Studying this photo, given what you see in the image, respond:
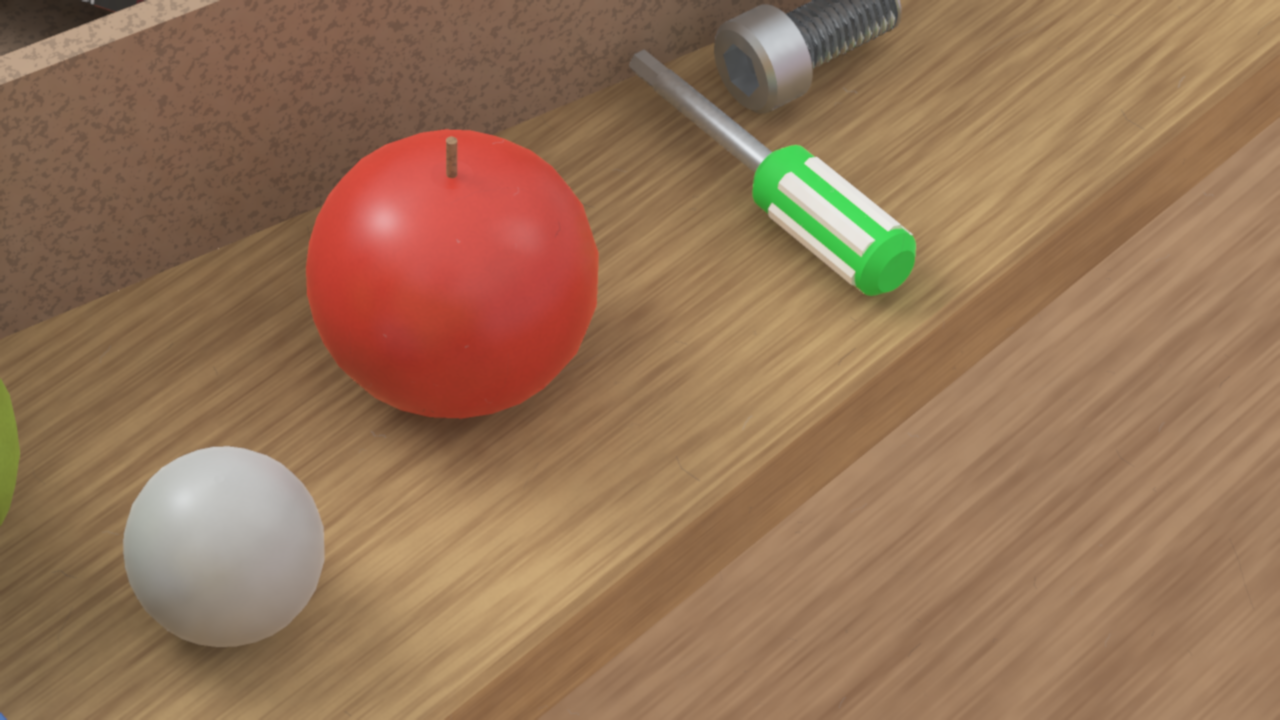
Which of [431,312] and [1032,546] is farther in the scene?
[1032,546]

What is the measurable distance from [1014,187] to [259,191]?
18.5cm

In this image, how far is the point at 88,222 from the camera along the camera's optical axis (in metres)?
0.860

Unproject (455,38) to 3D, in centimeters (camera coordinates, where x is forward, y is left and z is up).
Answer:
(89.3, 4.4, 7.7)

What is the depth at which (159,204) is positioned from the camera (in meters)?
0.870

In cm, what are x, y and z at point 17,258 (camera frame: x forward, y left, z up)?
(85.4, 14.3, 2.3)

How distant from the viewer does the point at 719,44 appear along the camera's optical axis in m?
0.926

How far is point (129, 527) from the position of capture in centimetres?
78.8

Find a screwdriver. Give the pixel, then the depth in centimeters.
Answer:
(801, 193), 88.5 centimeters

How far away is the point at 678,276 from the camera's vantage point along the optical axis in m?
0.889

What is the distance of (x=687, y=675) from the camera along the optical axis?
1617 millimetres

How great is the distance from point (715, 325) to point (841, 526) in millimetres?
811

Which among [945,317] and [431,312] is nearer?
[431,312]

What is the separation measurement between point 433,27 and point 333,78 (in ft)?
0.091

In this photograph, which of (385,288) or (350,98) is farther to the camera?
(350,98)

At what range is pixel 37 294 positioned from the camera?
866 mm

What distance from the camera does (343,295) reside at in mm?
820

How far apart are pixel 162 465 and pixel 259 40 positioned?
0.100 metres

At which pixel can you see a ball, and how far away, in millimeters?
(224,547), 775 millimeters
